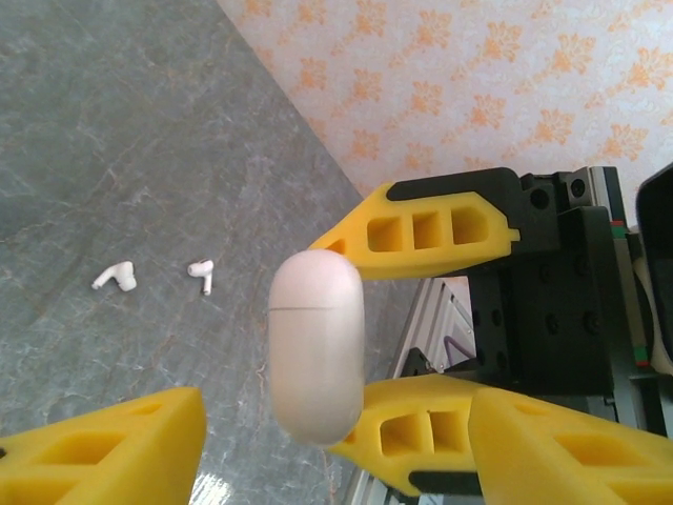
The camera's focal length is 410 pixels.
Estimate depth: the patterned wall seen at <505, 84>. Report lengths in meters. 0.585 m.
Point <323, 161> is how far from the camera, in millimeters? 639 mm.
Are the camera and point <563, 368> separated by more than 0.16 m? No.
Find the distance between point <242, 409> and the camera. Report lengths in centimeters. 34.9 cm.
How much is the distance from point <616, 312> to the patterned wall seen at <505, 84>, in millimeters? 566 mm.
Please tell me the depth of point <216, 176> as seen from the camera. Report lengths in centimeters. 45.1 cm.
